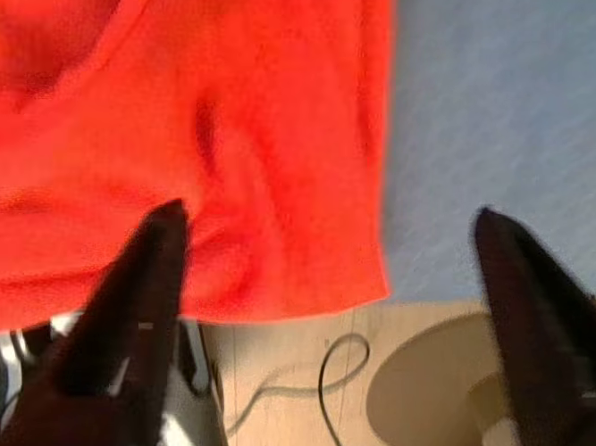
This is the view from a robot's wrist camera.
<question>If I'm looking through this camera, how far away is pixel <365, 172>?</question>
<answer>approx. 150 mm</answer>
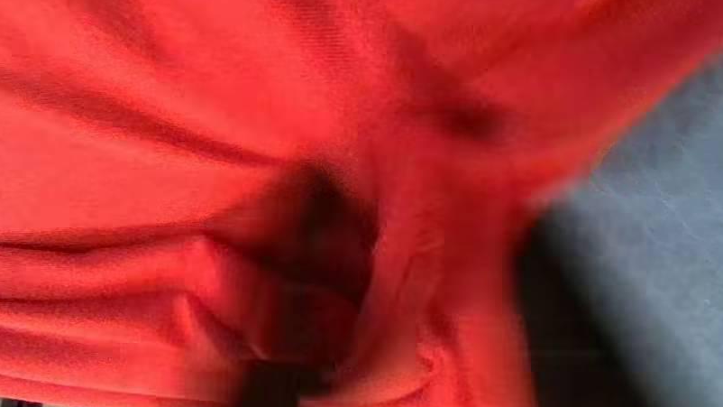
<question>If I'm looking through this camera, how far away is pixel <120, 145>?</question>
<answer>approx. 100 mm</answer>
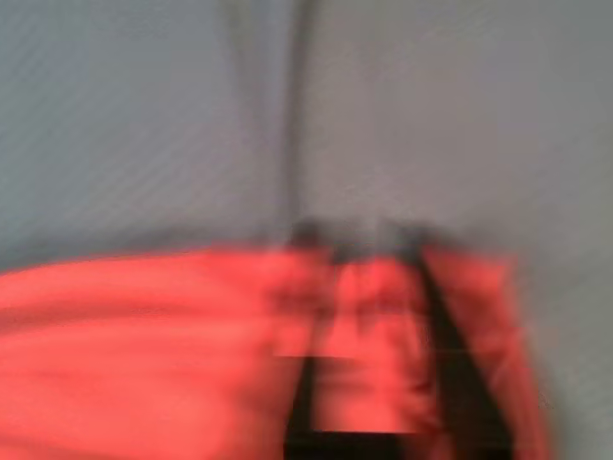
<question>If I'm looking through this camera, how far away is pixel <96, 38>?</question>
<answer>approx. 221 mm</answer>
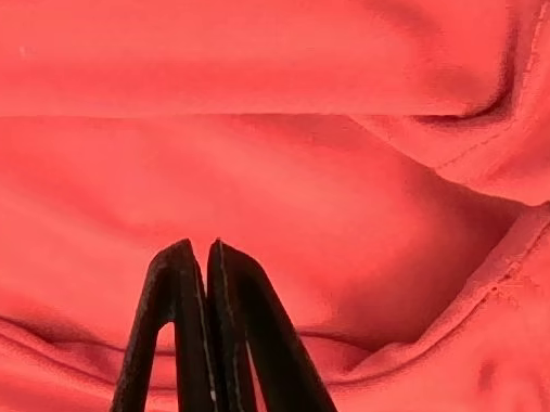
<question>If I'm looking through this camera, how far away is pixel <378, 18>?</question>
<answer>approx. 147 mm</answer>
